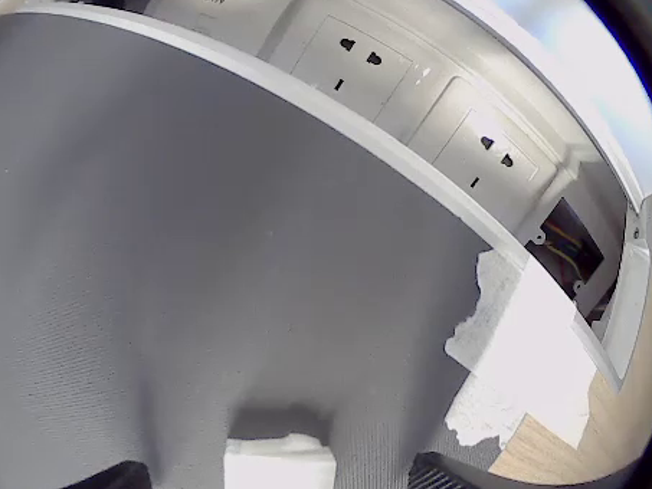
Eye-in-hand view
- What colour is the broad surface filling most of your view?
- Grey
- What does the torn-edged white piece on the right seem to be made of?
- It seems to be made of thin paper or tissue.
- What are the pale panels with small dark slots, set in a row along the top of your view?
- Power sockets
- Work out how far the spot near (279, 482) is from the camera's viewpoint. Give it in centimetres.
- 7.4 cm
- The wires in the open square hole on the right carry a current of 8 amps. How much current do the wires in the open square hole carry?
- They carry a current of 8 amps.
